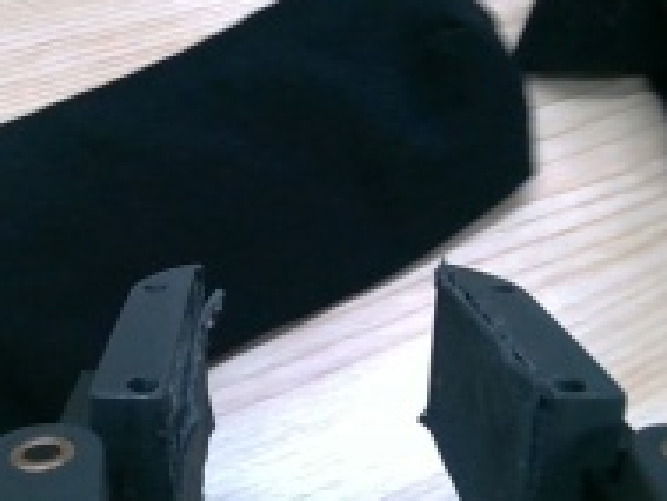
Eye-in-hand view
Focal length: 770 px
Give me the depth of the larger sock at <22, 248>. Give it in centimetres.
16 centimetres
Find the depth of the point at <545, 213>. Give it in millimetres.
186 millimetres
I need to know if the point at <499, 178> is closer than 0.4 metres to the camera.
Yes
